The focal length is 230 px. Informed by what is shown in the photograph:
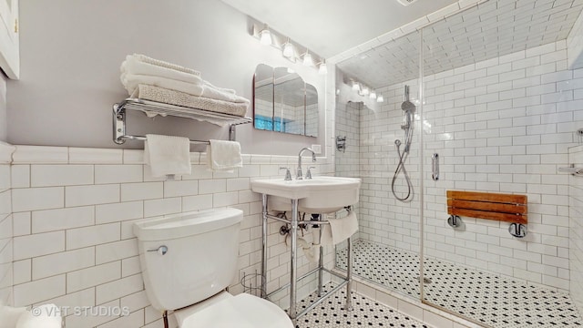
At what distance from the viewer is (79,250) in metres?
0.91

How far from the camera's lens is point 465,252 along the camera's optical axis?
2164mm

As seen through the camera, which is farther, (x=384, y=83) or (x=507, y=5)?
(x=384, y=83)

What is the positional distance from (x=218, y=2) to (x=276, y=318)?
67.0 inches

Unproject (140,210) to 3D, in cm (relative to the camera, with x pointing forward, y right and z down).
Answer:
(105, -69, 21)

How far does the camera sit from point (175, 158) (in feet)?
3.40

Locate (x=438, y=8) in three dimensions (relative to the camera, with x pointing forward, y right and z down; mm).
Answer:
(1546, 986, -1041)

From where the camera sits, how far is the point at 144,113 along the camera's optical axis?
3.61 feet

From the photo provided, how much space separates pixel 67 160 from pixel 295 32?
157 centimetres

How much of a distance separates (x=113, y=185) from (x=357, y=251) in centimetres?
216

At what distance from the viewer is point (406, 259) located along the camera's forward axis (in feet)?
7.20

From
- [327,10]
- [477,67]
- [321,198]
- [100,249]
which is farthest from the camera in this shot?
[477,67]

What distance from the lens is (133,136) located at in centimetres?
99

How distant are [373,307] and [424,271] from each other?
23.4 inches

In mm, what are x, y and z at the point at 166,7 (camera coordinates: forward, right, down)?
(1181, -641, -799)

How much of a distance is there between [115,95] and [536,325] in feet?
8.79

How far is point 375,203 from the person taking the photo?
7.93 ft

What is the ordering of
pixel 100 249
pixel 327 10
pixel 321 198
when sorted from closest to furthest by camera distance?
pixel 100 249
pixel 321 198
pixel 327 10

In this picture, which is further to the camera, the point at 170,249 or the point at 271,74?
the point at 271,74

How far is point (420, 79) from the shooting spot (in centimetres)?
195

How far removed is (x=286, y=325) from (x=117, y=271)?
750 mm

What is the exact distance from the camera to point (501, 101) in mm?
1995
